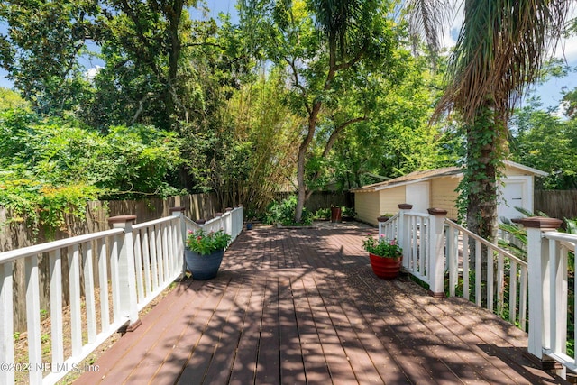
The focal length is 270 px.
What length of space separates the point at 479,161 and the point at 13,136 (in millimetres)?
6677

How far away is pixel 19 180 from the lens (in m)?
2.79

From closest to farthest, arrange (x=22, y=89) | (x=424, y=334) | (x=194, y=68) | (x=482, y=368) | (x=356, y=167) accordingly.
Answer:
(x=482, y=368), (x=424, y=334), (x=22, y=89), (x=194, y=68), (x=356, y=167)

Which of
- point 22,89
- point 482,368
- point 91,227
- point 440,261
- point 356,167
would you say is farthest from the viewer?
point 356,167

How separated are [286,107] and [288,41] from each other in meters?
2.06

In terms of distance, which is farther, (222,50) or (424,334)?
(222,50)

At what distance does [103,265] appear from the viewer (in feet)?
6.28

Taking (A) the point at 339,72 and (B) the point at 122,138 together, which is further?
(A) the point at 339,72

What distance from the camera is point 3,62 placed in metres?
6.25

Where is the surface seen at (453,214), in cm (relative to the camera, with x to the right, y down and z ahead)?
(590, 78, 974)

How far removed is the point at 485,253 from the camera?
3.13 m

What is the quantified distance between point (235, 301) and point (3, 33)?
26.4 ft

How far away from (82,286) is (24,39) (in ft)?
20.4

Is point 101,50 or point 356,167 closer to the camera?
point 101,50

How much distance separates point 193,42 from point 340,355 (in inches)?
373

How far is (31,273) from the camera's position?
1.30m

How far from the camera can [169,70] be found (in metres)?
7.60

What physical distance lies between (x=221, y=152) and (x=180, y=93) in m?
2.03

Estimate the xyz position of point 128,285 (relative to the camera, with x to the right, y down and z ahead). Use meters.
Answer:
(-1.28, 0.74, 2.16)

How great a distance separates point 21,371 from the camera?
77.2 inches

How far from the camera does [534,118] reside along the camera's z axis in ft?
39.9

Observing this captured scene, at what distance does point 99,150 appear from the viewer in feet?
13.9

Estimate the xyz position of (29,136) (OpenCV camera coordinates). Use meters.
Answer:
(-3.99, -0.86, 4.18)
